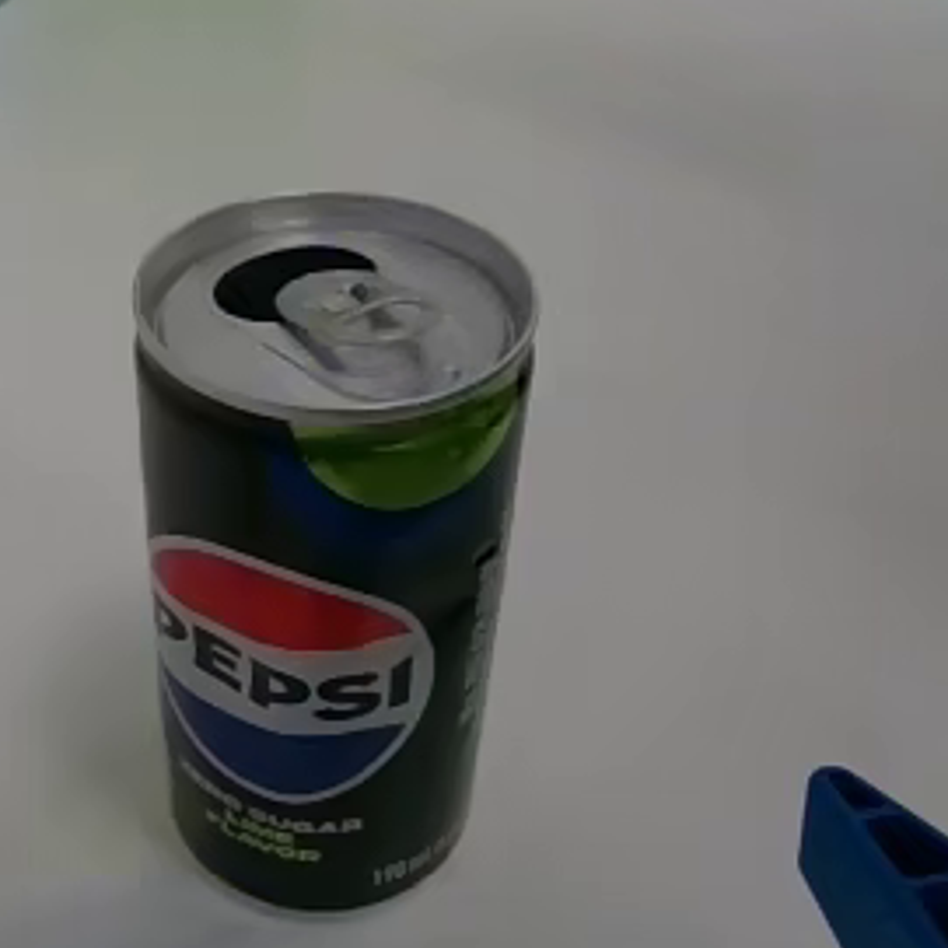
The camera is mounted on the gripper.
### The can located at <330, 564> — how wide is it in reality in cm?
4.9

### Camera-to-can located at <330, 564> range in cm?
17.2

### In the real world, how long is the can located at <330, 564> in cm?
11.2

